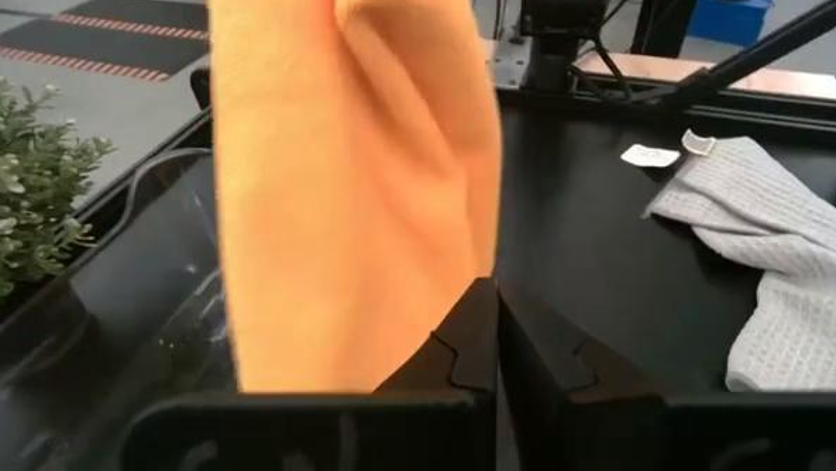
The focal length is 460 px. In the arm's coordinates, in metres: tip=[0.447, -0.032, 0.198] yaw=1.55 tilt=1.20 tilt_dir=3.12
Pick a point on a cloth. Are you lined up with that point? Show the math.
Cloth: at (815, 341)
Going straight down, the gripper lands: below the image
Gap right in the image ≈ 0.235 m
Gap up in the image ≈ 0.106 m
Image right, in the arm's axes = (cos(yaw), sin(yaw)) = (cos(1.55), sin(1.55)) = (0.021, 1.000)
Image up, in the arm's axes = (-sin(yaw), cos(yaw)) = (-1.000, 0.021)
Move = gap right × image right + gap up × image up = 0.235 × (0.021, 1.000) + 0.106 × (-1.000, 0.021) = (-0.101, 0.237) m
Target = tip + move = (0.447, -0.032) + (-0.101, 0.237) = (0.346, 0.205) m
Length of the move = √((-0.101)² + 0.237²) = 0.258 m
Lined up (within 0.02 m)? 0.258 ≥ 0.02, so no
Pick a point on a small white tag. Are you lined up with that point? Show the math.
Small white tag: at (646, 158)
Going straight down, the gripper lands: below the image
Gap right in the image ≈ 0.189 m
Gap up in the image ≈ 0.330 m
Image right, in the arm's axes = (cos(yaw), sin(yaw)) = (cos(1.55), sin(1.55)) = (0.021, 1.000)
Image up, in the arm's axes = (-sin(yaw), cos(yaw)) = (-1.000, 0.021)
Move = gap right × image right + gap up × image up = 0.189 × (0.021, 1.000) + 0.330 × (-1.000, 0.021) = (-0.326, 0.196) m
Target = tip + move = (0.447, -0.032) + (-0.326, 0.196) = (0.121, 0.164) m
Length of the move = √((-0.326)² + 0.196²) = 0.380 m
Lined up (within 0.02 m)? 0.380 ≥ 0.02, so no
